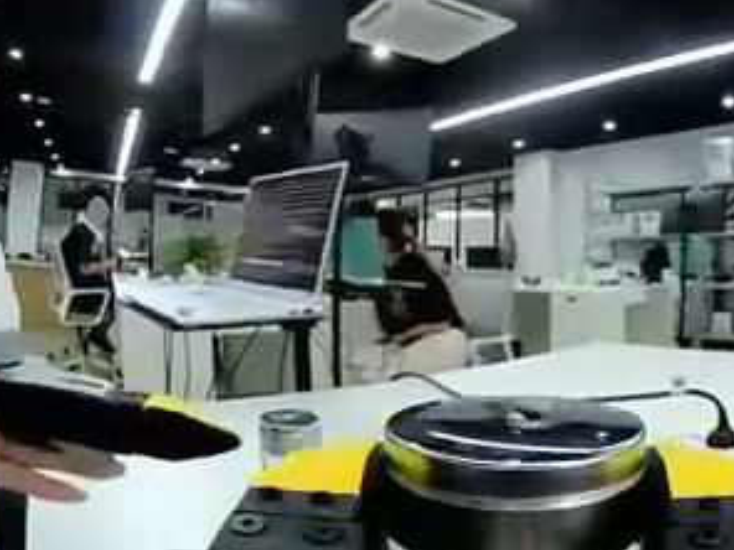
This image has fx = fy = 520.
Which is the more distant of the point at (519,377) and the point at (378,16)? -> The point at (378,16).
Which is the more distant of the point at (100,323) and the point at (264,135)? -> The point at (264,135).
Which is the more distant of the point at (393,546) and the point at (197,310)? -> The point at (197,310).
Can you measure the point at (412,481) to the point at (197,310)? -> 731 millimeters.
